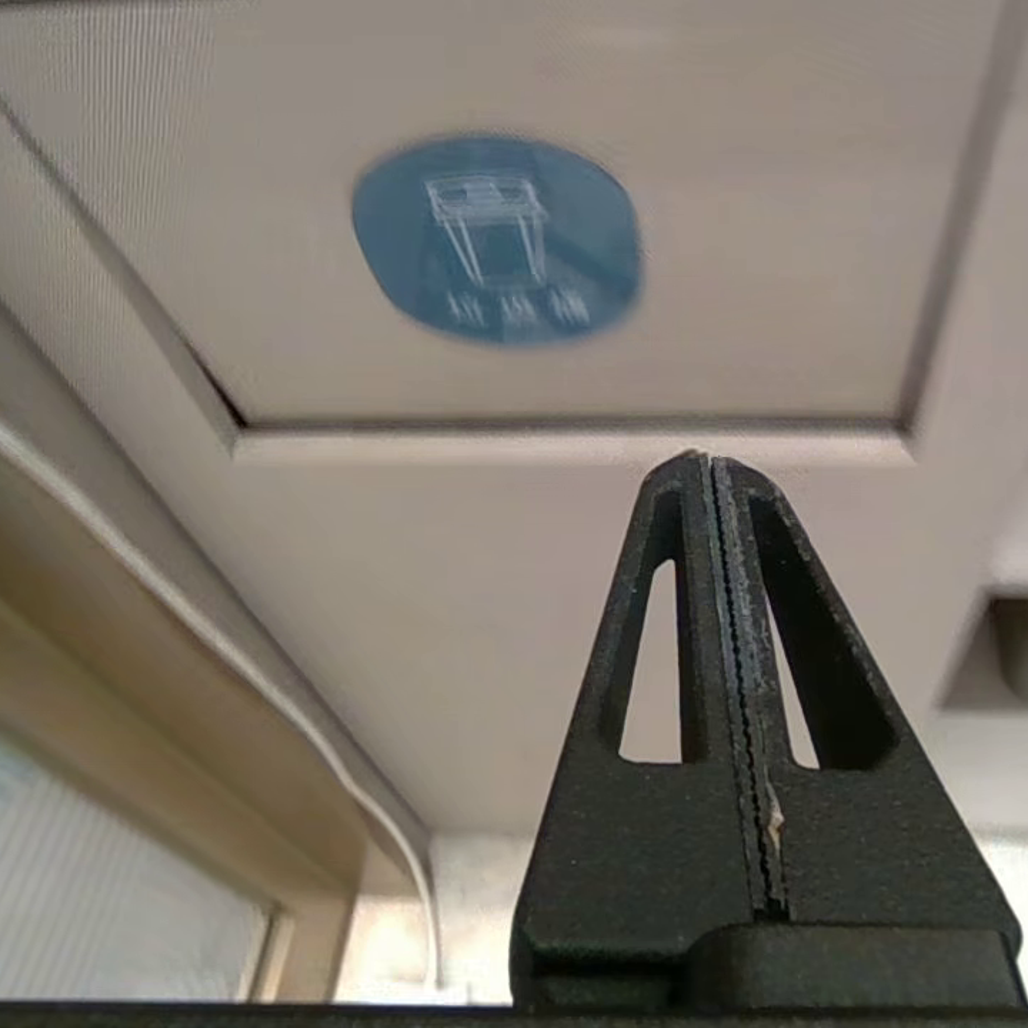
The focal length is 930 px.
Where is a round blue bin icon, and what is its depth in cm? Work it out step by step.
Position in the image: (496, 230)
Opposite edges: (359, 241), (638, 241)
Apparent span = 638 - 359 = 279 px
Real span ≈ 10.1 cm
Distance = focal length · real span / apparent span = 930 · 10.1 / 279 = 33.7 cm
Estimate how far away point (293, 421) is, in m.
0.424
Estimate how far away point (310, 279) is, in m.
0.351
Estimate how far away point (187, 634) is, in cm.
49.0
